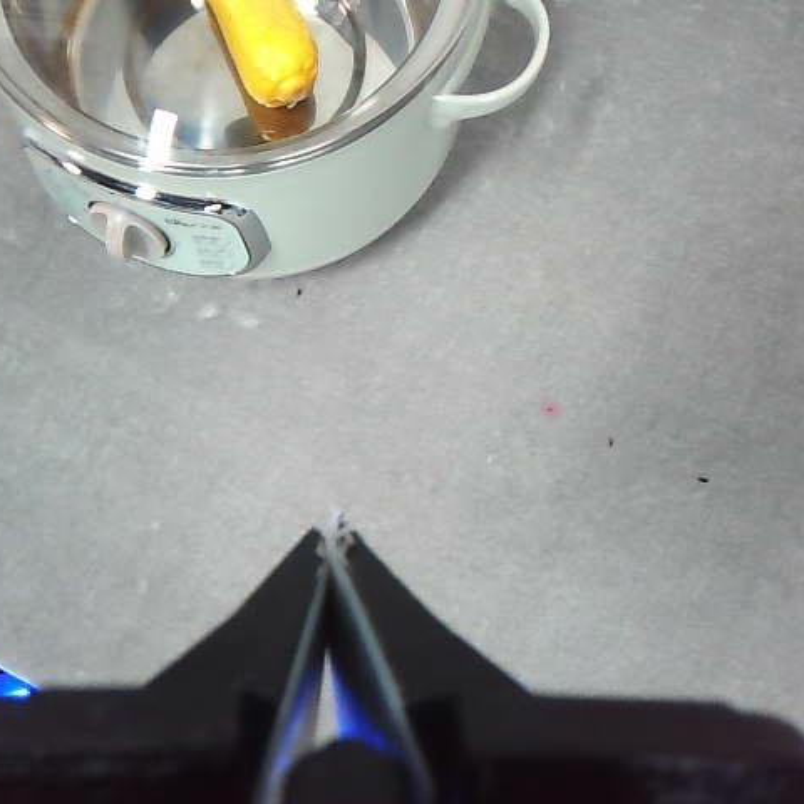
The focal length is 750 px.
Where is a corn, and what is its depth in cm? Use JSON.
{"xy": [267, 49], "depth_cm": 36.4}
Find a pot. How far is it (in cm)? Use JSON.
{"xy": [273, 203], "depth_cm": 33.2}
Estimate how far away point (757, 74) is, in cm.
46.3
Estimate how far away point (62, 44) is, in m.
0.393
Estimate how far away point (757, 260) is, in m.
0.438
